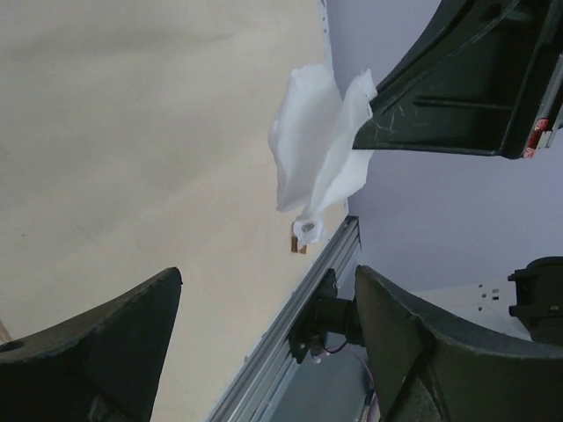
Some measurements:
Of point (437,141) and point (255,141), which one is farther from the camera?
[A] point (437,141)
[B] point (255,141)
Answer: B
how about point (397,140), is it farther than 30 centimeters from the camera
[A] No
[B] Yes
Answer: A
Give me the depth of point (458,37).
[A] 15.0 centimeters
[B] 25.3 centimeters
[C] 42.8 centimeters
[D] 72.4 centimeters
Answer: A
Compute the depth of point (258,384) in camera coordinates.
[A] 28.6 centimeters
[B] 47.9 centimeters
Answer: B
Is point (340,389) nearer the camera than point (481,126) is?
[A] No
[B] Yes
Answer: A
